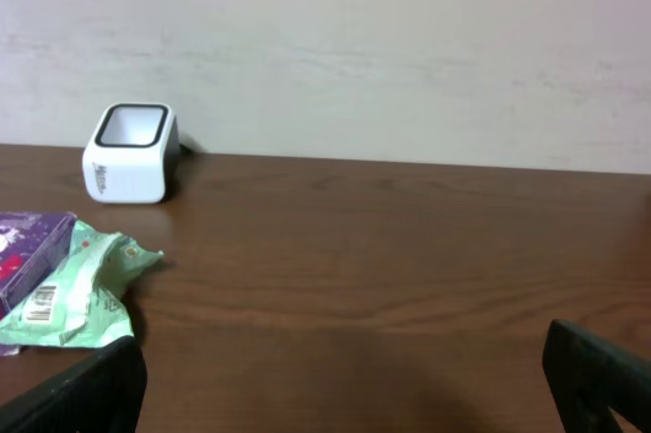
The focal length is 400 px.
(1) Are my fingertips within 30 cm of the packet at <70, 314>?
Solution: Yes
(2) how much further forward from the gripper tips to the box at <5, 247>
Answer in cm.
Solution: Around 18.4 cm to go.
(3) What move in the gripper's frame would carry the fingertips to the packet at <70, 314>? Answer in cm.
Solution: It's 17.9 cm to the left, 9.9 cm down and 14.4 cm forward.
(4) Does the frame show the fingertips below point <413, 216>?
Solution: Yes.
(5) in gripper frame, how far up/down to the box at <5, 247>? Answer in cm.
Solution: For the arm to point straight at the box at <5, 247>, its up/down shift in the gripper's own frame is 6.9 cm down.
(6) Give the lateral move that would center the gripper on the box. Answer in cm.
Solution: It comes to 24.4 cm to the left.
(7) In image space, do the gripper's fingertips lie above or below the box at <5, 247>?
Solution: In the picture, the gripper's fingertips are below the box at <5, 247>.
